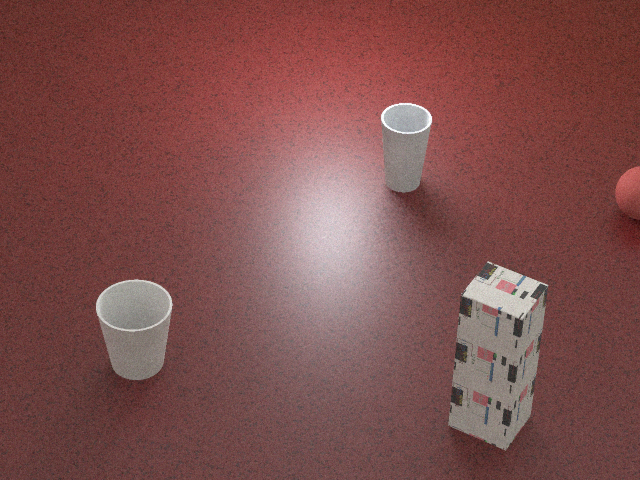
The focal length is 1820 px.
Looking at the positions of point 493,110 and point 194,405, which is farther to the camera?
point 493,110

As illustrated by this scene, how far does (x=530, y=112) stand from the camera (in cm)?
265.2

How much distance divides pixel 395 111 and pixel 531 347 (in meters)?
0.517

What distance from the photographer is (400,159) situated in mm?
2463

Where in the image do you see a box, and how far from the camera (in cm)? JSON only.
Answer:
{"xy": [497, 354], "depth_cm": 205.8}

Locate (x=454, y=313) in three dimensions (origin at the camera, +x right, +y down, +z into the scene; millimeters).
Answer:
(172, 94, 2323)

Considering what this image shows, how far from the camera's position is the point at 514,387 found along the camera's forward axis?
207.7 centimetres

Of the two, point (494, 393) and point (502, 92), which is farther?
point (502, 92)

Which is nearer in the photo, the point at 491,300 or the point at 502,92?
the point at 491,300

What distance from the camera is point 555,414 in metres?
2.191

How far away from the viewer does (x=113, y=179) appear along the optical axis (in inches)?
99.01

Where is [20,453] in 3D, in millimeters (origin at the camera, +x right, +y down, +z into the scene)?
(-350, 249, 2125)

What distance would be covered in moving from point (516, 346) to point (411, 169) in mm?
501

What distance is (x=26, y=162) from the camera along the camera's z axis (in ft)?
8.332

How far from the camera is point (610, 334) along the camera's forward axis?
2299mm

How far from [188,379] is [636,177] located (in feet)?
2.202

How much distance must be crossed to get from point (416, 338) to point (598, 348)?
22.8 centimetres

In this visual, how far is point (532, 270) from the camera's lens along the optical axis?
238.9 cm
